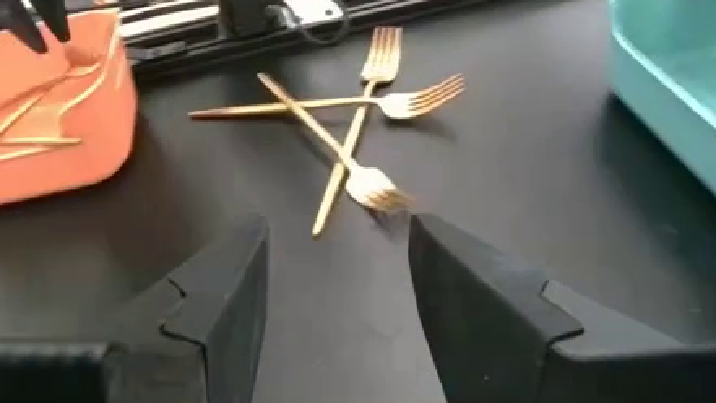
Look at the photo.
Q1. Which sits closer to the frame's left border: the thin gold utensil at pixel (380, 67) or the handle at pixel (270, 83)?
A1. The handle

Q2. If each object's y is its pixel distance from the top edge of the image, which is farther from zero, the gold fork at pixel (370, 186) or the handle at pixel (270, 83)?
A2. The gold fork

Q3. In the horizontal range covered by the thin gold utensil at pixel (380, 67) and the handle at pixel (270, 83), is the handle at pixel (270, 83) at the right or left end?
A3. Left

